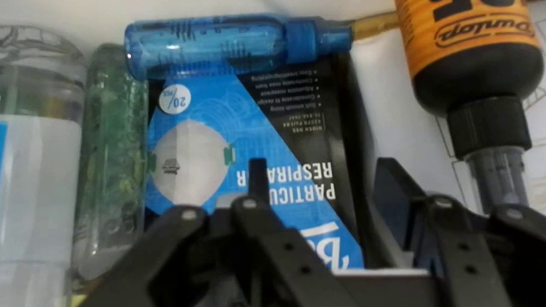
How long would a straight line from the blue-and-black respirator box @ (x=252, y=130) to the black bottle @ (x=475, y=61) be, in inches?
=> 5.0 inches
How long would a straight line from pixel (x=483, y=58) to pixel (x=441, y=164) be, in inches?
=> 2.5 inches
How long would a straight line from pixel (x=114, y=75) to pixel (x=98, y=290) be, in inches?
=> 6.3 inches
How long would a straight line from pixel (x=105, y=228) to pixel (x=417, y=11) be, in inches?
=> 7.1 inches
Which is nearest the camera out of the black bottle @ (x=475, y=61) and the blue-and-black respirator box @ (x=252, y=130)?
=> The black bottle
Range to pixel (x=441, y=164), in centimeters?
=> 19.8 centimeters
